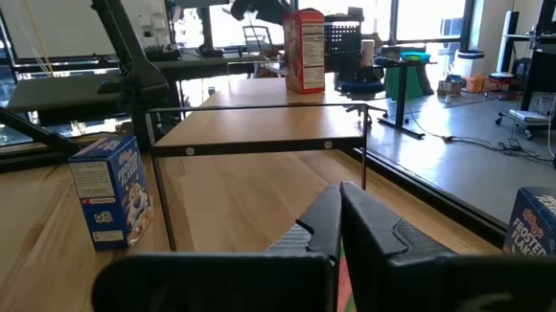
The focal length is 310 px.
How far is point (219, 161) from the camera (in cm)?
61.7
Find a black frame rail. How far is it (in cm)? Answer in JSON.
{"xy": [343, 144], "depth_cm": 29.4}
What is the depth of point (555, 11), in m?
2.78
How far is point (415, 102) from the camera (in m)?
3.86
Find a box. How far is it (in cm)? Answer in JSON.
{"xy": [107, 169], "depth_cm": 33.3}
